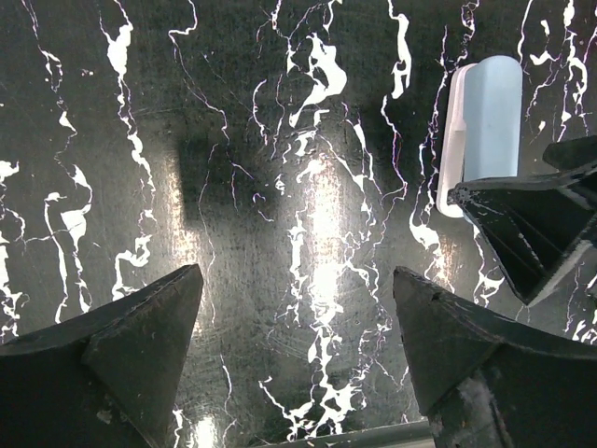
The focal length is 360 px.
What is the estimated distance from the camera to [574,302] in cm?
32.6

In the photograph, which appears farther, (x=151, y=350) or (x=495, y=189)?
(x=495, y=189)

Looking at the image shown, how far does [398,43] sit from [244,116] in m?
0.114

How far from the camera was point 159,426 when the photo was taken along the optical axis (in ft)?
0.350

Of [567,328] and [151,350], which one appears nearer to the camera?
[151,350]

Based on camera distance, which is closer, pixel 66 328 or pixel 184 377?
pixel 66 328

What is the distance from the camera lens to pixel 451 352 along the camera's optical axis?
9.3 centimetres

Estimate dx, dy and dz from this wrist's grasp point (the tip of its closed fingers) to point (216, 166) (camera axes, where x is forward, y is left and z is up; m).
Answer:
(0.090, 0.053, 0.059)

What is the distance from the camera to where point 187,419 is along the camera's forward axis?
0.281 metres

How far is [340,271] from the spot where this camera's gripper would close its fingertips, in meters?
0.130

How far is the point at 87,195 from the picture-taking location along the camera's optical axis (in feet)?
0.749

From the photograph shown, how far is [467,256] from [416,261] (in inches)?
1.77

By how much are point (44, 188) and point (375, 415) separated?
0.307 meters

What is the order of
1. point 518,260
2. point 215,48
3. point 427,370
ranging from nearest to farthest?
point 427,370 < point 518,260 < point 215,48

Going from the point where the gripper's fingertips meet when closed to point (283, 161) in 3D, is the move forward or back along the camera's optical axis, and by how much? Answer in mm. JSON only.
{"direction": "forward", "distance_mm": 97}

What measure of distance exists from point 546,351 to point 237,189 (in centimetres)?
20.5

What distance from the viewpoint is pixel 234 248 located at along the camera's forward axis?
25.5 cm

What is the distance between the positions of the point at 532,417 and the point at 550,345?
0.055 feet

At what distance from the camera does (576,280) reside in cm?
32.0

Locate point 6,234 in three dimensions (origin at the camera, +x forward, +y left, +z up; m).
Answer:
(0.225, 0.184, -0.005)

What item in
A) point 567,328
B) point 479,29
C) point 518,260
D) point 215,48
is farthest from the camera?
point 567,328

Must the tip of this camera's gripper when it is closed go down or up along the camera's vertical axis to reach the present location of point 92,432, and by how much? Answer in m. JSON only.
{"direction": "down", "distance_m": 0.023}

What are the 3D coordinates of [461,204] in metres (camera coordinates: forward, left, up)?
(0.220, -0.098, 0.014)

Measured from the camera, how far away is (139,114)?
22.2 cm

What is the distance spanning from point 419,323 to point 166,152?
0.185 meters

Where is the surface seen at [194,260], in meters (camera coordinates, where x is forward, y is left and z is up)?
(0.251, 0.073, -0.023)

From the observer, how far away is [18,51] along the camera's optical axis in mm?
203
